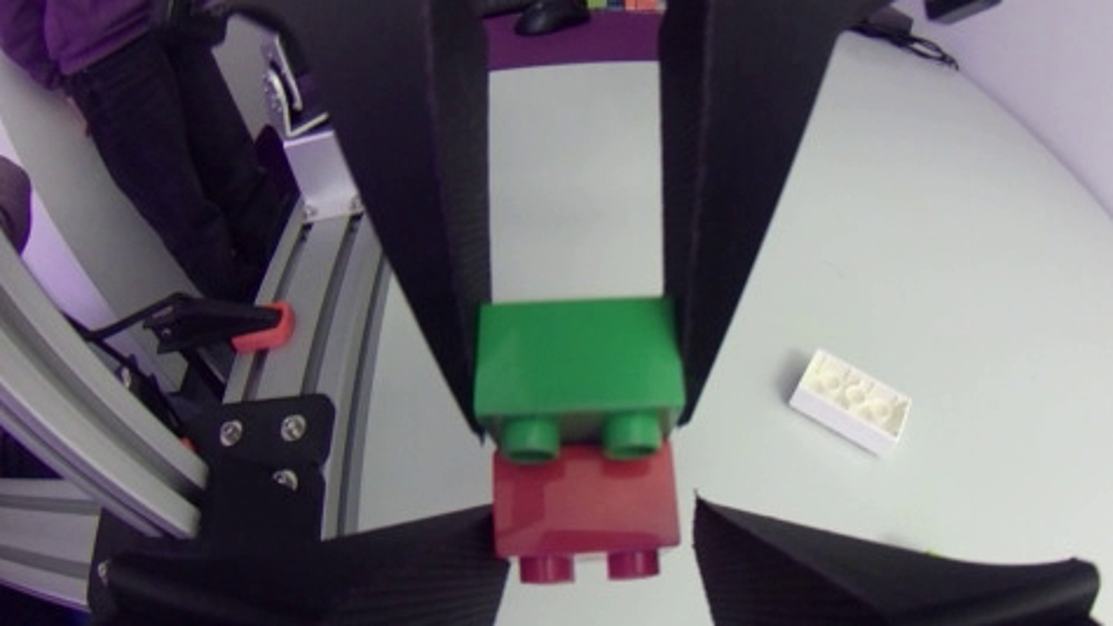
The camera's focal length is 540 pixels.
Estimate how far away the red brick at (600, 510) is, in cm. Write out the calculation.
Real span ≈ 3.1 cm
Edge pixels: (492, 516), (676, 506)
Apparent span = √((676 - 492)² + (516 - 506)²) = 184 px
Depth = focal length × real span / apparent span = 540 × 3.1 / 184 = 9.1 cm
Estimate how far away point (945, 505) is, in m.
0.252
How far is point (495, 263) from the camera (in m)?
0.353
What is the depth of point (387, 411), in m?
0.284
